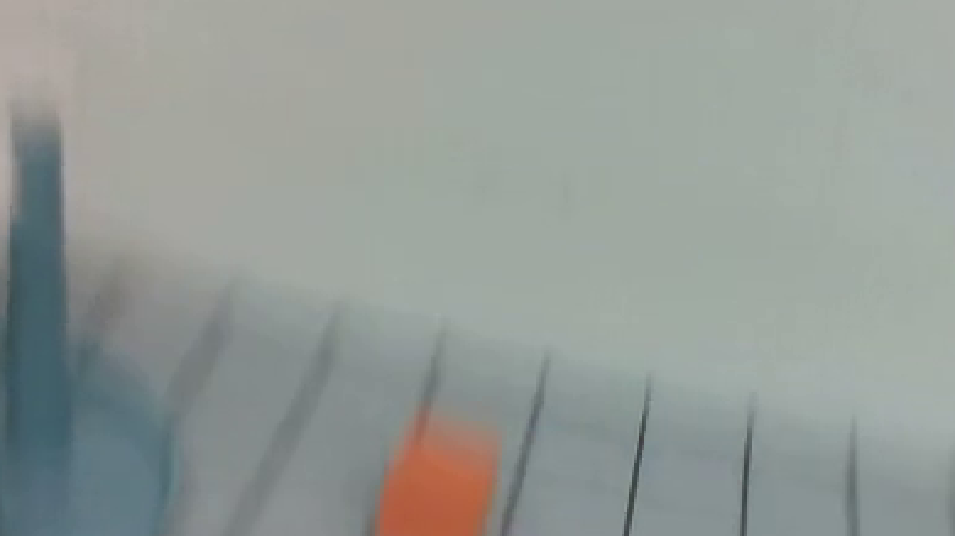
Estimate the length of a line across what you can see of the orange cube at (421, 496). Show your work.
True span ≈ 3.8 cm
Endpoints: (386, 484), (486, 518)
Apparent span = √((486 - 386)² + (518 - 484)²) = 106 px
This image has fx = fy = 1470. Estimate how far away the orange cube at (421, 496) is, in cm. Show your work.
Depth = focal length × true span / apparent span = 1470 × 3.8 / 106 = 52.7 cm
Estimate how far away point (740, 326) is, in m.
0.674
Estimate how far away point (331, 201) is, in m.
0.655
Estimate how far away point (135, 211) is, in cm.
66.3
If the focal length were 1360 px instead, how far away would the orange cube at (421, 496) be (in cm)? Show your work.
Depth = focal length × true span / apparent span = 1360 × 3.8 / 106 = 48.8 cm
